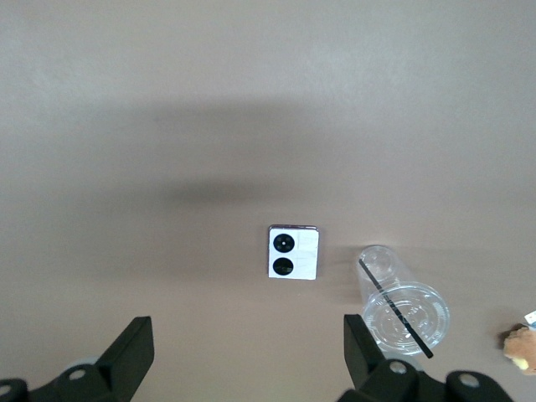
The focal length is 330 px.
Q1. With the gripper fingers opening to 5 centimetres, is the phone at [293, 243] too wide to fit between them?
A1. Yes

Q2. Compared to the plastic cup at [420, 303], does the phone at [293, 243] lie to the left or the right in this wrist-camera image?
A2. left

